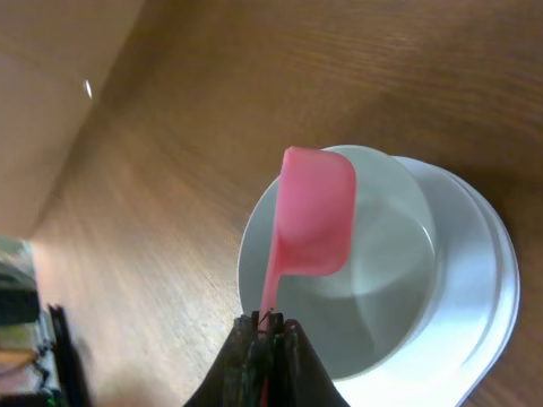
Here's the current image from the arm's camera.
- the spot at pixel 2,284 depth value (centimetres): 162
- measured distance the spot at pixel 257,384 to the spot at pixel 380,65 (centimetres): 30
- distance camera to the spot at pixel 330,66 (centimetres): 35
- the spot at pixel 66,94 camera range (centimetres): 82
